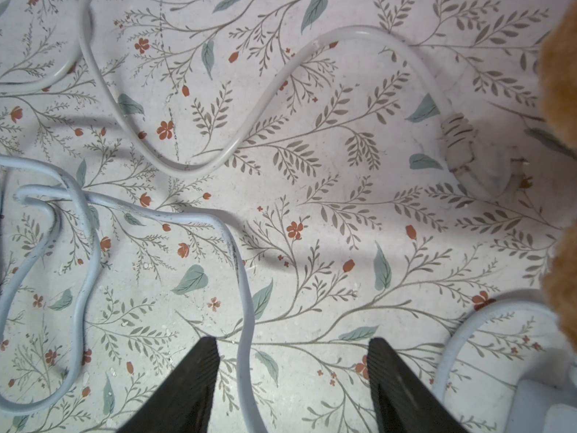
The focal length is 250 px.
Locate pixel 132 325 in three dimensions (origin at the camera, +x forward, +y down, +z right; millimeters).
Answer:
(216, 88, -136)

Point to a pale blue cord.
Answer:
(240, 283)

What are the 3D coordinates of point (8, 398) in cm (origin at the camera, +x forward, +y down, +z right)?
(23.6, 15.9, -26.3)

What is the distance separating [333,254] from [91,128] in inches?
9.87

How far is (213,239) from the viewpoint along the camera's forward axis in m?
0.206

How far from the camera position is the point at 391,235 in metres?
0.180

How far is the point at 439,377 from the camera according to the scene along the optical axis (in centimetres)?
16.2

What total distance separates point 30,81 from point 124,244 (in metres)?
0.189

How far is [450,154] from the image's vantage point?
15.7cm

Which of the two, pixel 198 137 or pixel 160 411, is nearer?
pixel 160 411

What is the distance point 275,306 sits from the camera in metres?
0.194

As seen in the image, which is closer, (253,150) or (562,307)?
(562,307)

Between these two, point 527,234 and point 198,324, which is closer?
point 527,234

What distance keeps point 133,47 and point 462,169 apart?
11.55 inches

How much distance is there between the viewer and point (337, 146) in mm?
191

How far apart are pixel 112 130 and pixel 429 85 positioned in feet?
0.886

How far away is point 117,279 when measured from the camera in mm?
221

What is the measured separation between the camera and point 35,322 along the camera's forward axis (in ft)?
0.771
